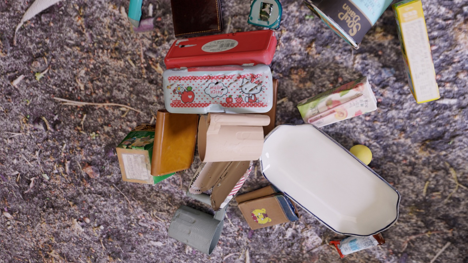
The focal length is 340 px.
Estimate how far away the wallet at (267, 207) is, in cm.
70.9
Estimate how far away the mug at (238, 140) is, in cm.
58.9
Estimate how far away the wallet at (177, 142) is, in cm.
67.3
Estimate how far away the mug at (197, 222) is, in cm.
76.2
